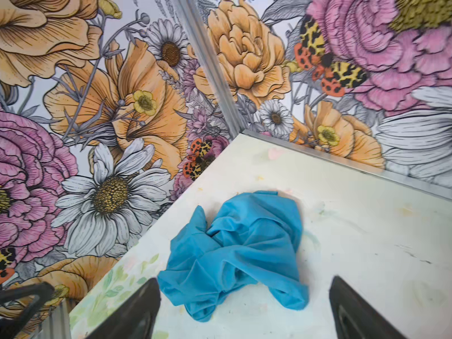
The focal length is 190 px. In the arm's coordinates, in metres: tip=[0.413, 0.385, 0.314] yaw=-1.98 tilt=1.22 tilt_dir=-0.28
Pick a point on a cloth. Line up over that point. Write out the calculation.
Cloth: at (220, 259)
Going straight down, the gripper lands at: (306, 338)
Gap right in the image ≈ -0.104 m
Gap up in the image ≈ 0.090 m
Image right, in the arm's axes = (cos(yaw), sin(yaw)) = (cos(-1.98), sin(-1.98)) = (-0.398, -0.917)
Image up, in the arm's axes = (-sin(yaw), cos(yaw)) = (0.917, -0.398)
Move = gap right · image right + gap up · image up = -0.104 · (-0.398, -0.917) + 0.090 · (0.917, -0.398) = (0.124, 0.060) m
Goal = tip + move = (0.413, 0.385) + (0.124, 0.060) = (0.537, 0.445) m
Length of the move = √(0.124² + 0.060²) = 0.138 m
Lined up before the move (within 0.02 m)? 0.138 ≥ 0.02, so no
